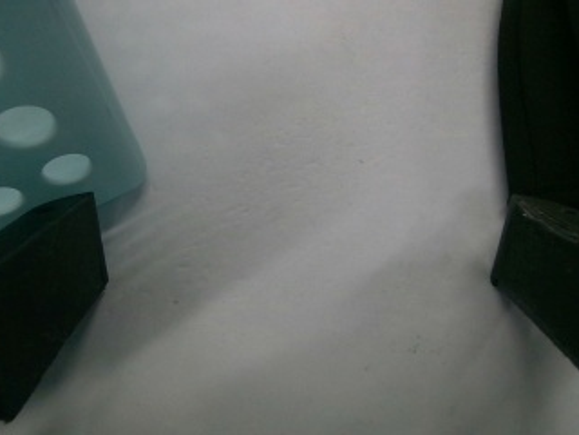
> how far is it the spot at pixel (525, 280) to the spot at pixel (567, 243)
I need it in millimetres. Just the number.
13
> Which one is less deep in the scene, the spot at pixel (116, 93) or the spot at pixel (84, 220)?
spot at pixel (84, 220)
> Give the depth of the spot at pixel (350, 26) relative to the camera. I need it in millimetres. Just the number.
131
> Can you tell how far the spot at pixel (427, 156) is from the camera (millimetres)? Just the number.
112
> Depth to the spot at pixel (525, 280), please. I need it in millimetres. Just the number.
78
